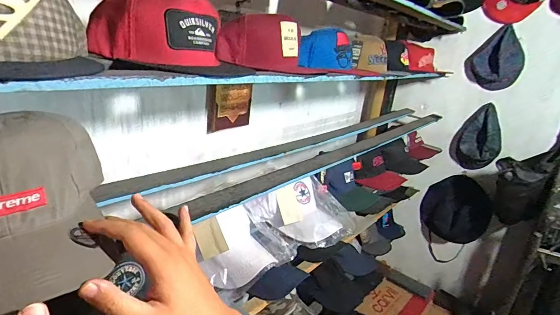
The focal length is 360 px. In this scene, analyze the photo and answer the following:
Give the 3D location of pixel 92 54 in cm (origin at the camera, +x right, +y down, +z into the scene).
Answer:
(-24.5, -13.4, 46.3)

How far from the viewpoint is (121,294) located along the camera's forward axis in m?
0.308

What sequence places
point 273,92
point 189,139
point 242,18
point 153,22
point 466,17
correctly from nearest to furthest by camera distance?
point 153,22
point 242,18
point 189,139
point 273,92
point 466,17

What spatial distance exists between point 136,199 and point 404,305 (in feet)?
4.641

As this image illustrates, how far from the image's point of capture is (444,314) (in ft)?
4.761

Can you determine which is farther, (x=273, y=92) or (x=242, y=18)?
(x=273, y=92)

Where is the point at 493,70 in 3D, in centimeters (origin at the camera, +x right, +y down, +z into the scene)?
(76.5, -31.2, 127.5)

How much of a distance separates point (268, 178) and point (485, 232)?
1161 mm

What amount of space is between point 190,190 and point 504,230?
3.789ft

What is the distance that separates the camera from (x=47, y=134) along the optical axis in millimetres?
337

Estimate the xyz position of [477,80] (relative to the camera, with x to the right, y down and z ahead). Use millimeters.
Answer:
(754, -295, 1355)

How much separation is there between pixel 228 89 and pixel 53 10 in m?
0.580

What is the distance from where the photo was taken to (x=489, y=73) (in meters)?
1.290

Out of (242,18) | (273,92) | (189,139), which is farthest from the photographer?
(273,92)

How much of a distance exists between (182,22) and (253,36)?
19.2cm

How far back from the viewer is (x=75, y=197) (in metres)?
0.375

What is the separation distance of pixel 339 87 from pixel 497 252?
90.2 cm

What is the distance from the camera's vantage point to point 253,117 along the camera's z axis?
1.063m

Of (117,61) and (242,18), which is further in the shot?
(242,18)

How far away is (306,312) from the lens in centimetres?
103.3

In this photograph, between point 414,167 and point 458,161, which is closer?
point 414,167

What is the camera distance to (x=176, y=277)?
0.340 m

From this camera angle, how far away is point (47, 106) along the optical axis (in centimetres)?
64.4
